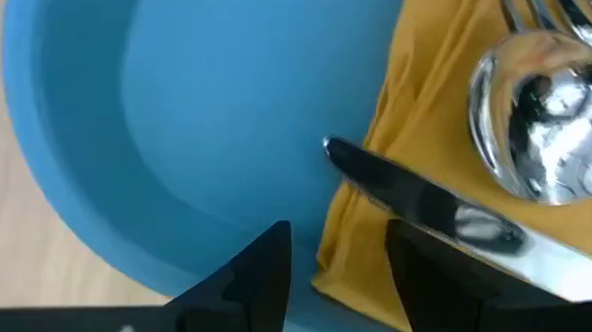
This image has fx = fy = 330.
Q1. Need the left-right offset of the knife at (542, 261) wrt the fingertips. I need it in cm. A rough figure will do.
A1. 6 cm to the right.

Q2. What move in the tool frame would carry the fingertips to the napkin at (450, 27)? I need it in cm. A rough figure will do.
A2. 4 cm to the right, then 6 cm up, then 2 cm forward.

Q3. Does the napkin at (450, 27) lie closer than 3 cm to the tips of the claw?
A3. Nope.

